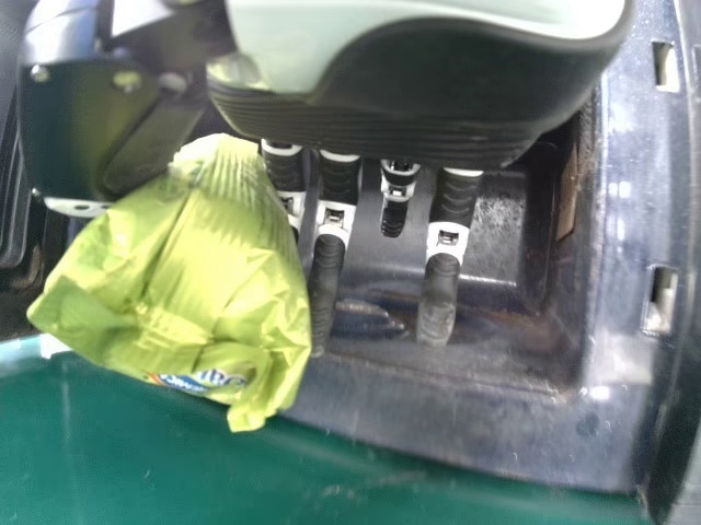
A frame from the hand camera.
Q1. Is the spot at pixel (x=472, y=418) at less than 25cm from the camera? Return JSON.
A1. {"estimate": true}

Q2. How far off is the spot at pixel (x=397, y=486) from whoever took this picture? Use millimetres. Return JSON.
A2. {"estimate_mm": 154}

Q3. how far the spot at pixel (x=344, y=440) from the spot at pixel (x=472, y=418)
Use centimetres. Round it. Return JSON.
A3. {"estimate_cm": 7}

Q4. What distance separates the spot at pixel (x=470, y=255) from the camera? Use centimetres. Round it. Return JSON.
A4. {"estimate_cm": 44}

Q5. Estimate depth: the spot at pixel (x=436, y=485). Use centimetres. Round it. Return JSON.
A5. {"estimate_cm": 16}

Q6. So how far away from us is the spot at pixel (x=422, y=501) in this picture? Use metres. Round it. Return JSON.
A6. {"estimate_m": 0.14}

